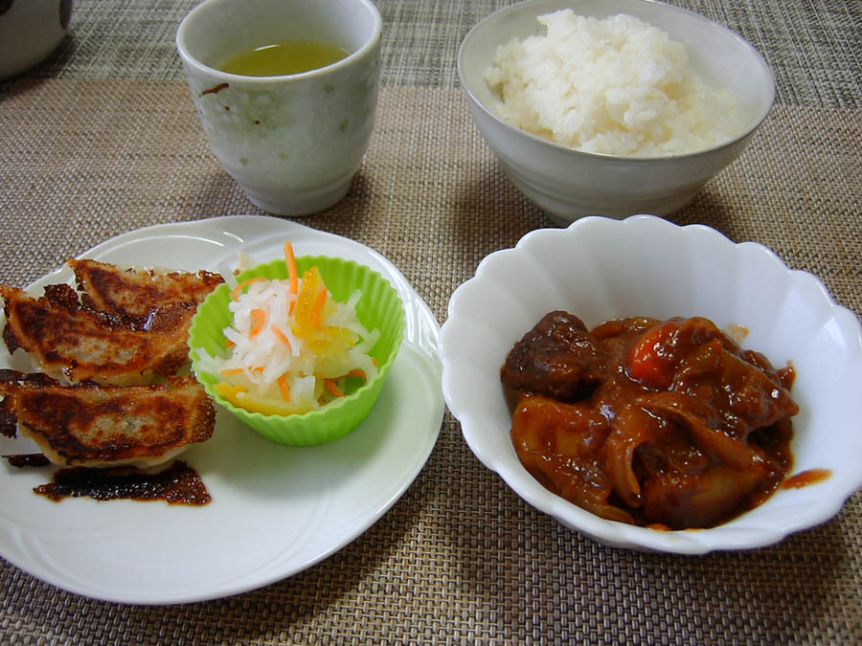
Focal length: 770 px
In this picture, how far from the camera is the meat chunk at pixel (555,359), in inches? 9.2 in
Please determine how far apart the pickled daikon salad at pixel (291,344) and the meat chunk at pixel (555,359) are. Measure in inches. 3.3 in
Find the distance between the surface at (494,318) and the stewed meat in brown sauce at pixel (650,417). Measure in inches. 2.3 in
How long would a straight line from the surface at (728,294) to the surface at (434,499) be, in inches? 4.7 in
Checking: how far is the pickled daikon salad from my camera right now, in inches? 9.7 in
